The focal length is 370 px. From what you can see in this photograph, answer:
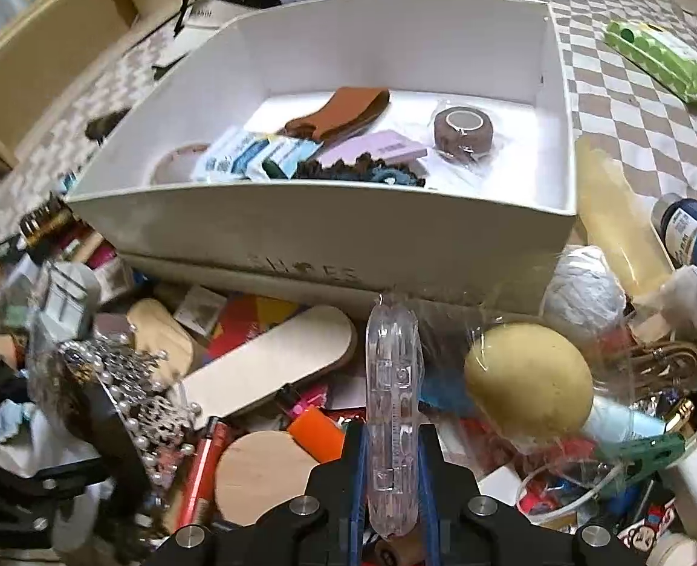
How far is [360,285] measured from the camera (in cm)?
17.6

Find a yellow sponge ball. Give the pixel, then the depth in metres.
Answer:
[526, 382], 0.115 metres

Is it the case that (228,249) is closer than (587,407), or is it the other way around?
(587,407)

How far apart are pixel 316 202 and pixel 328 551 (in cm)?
10.9

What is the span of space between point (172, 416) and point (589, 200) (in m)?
0.295

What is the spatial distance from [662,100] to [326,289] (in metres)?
0.429

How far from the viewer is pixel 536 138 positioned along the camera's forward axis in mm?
258

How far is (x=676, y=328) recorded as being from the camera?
0.469ft

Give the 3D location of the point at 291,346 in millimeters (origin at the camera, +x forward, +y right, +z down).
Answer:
(187, -29, 32)

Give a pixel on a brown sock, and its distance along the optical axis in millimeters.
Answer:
(346, 111), 283 millimeters

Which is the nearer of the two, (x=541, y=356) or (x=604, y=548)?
(x=604, y=548)

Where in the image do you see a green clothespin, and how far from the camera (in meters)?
(648, 450), 0.109 meters

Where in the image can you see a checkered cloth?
(691,122)

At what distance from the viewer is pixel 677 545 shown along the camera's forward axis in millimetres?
81

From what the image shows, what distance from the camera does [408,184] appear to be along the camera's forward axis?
0.203 m

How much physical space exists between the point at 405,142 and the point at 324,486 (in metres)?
0.231

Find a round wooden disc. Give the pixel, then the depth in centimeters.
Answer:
(260, 474), 15.6 centimeters

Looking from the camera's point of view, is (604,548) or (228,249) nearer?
(604,548)

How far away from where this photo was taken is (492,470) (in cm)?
15.5

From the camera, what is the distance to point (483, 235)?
117 mm

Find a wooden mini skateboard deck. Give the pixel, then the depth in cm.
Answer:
(279, 358), 18.6 cm

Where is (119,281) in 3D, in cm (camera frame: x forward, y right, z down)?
(24.8, -17.5, -0.8)

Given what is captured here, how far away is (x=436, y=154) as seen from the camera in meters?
0.263
